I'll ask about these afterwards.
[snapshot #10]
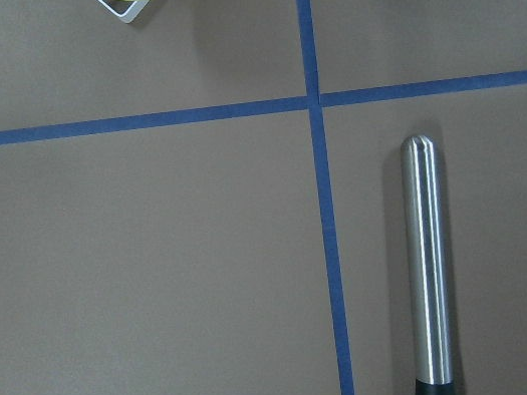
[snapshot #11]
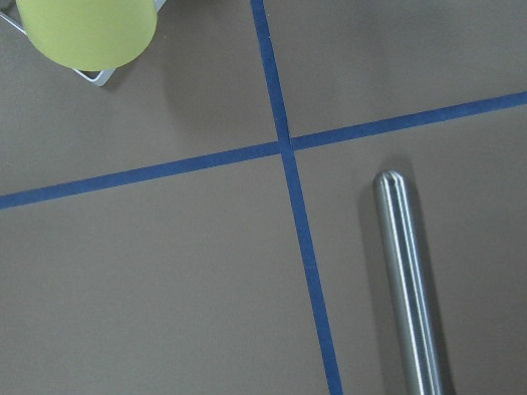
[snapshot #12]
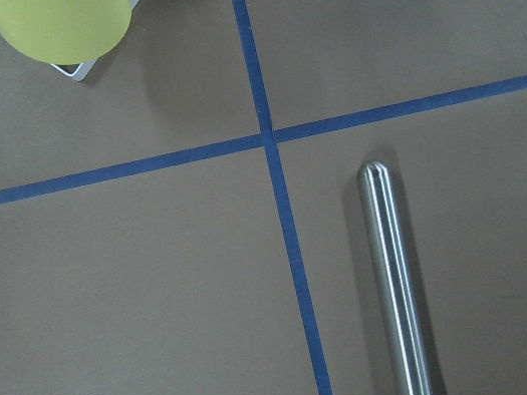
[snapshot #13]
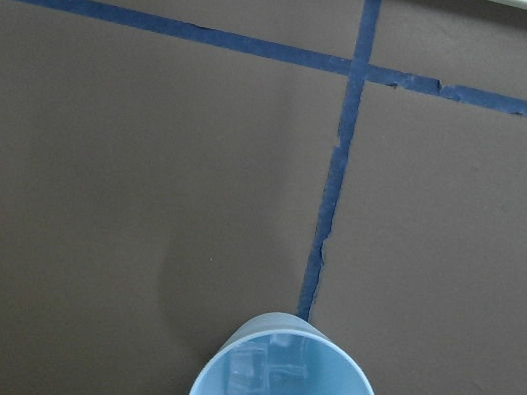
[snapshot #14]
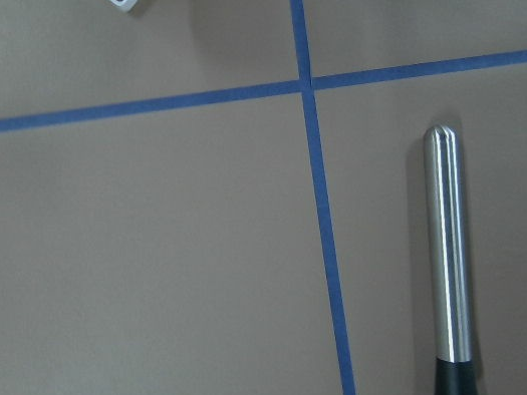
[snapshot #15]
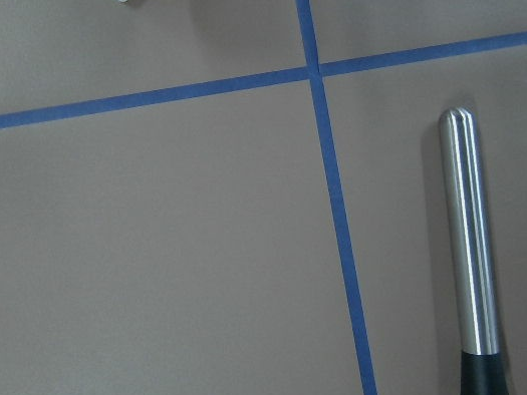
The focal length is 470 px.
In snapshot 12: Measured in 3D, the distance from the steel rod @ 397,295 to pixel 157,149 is 204mm.
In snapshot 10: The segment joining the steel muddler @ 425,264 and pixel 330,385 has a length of 115mm.
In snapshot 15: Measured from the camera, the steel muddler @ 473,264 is 338mm away.
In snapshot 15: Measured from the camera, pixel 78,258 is 339mm away.
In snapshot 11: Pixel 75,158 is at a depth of 354mm.
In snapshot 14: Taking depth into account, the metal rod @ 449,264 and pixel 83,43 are 327mm apart.
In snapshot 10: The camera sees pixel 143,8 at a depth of 339mm.
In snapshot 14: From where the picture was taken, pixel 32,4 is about 351mm away.
